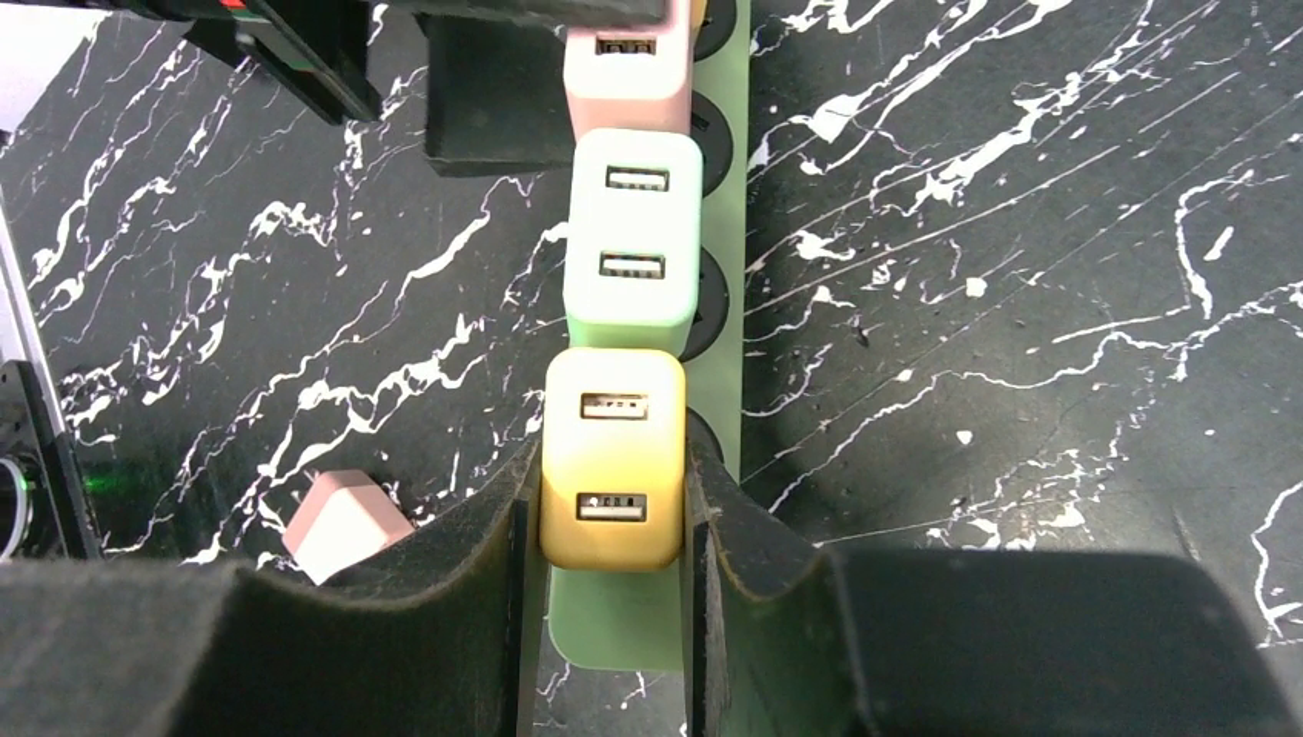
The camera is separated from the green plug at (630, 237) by twelve centimetres.
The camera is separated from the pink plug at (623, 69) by thirteen centimetres.
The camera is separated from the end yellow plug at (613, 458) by twelve centimetres.
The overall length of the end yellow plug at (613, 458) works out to four centimetres.
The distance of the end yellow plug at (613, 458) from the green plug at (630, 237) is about four centimetres.
